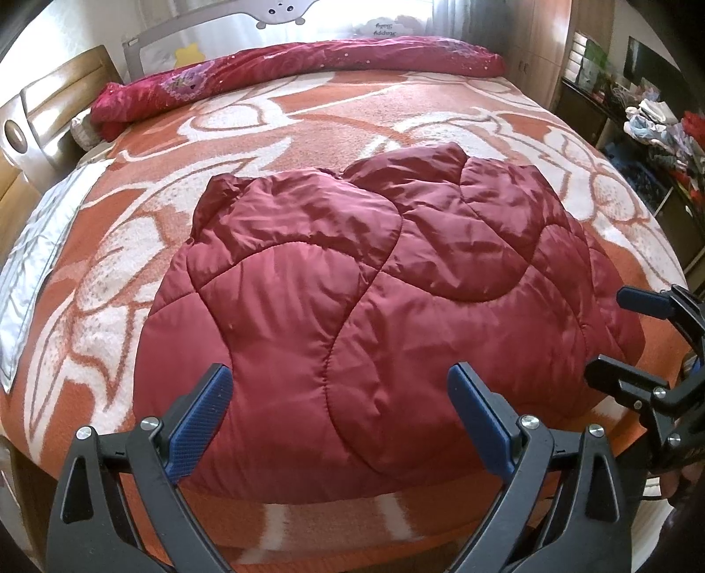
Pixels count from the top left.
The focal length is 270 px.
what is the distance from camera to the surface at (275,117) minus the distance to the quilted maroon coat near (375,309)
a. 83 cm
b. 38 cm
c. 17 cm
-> b
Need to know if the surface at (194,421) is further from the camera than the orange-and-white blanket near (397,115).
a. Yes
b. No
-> b
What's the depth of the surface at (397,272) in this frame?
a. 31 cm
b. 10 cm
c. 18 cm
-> c
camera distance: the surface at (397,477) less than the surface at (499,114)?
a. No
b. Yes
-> b
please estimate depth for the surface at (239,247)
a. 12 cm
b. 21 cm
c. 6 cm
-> b
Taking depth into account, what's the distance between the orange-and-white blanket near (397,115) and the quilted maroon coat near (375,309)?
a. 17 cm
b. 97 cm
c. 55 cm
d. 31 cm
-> c
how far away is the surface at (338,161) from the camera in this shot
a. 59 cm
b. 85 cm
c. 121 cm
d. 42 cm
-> d
